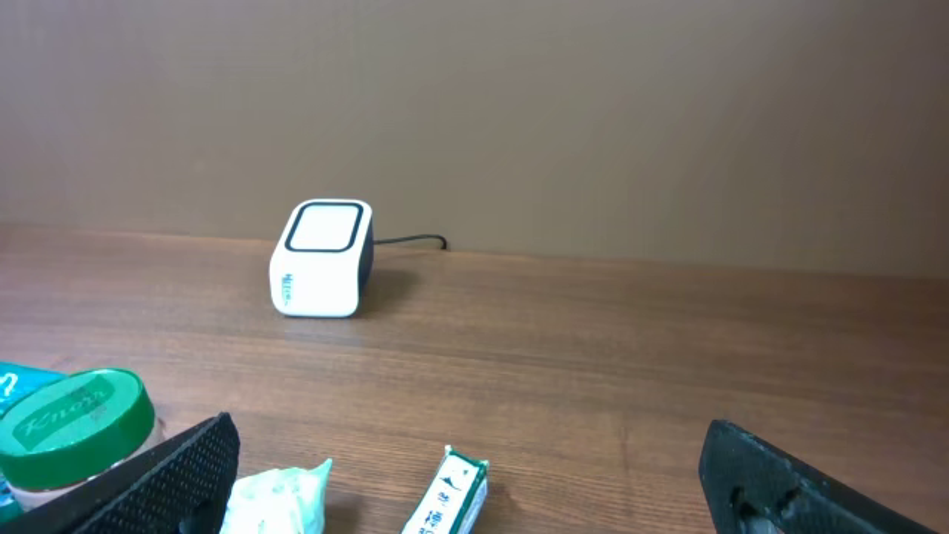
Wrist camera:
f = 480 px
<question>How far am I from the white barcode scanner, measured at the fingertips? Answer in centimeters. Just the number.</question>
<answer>41.3</answer>
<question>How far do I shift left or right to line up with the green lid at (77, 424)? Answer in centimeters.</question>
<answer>left 19.9</answer>
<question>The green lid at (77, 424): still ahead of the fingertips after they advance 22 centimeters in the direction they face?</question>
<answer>no</answer>
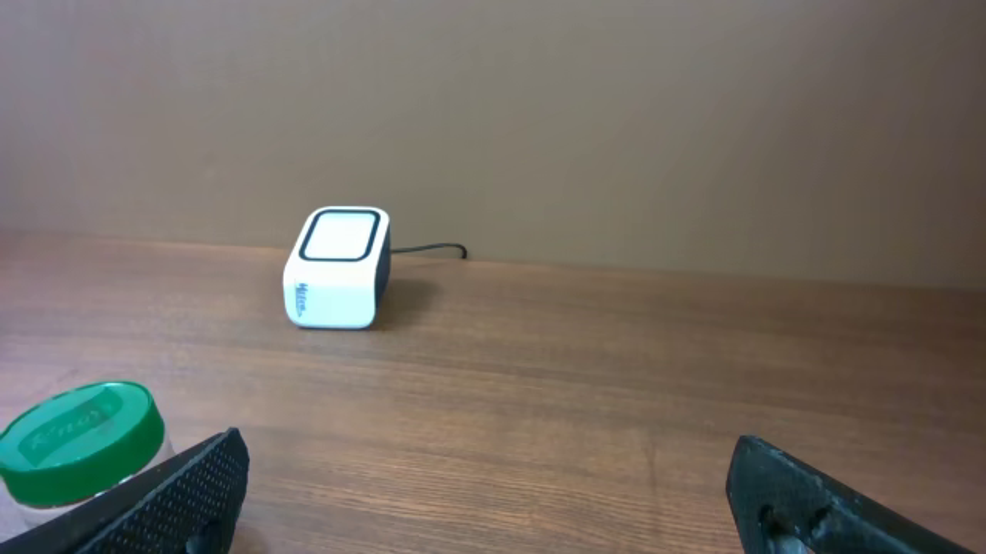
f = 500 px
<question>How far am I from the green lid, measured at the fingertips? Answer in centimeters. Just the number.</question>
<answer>25.0</answer>
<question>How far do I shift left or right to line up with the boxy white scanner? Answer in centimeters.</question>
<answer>left 14.8</answer>
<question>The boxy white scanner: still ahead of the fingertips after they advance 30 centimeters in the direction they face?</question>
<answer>yes</answer>
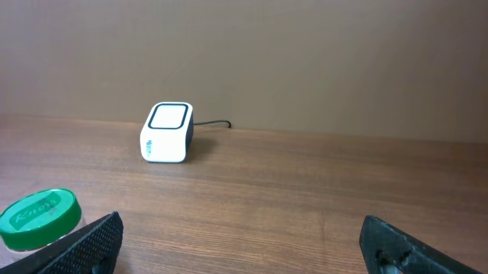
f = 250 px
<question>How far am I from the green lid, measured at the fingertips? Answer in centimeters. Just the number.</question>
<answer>25.0</answer>
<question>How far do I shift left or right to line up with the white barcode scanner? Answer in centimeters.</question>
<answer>left 14.8</answer>
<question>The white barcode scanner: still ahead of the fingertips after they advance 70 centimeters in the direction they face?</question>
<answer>no</answer>
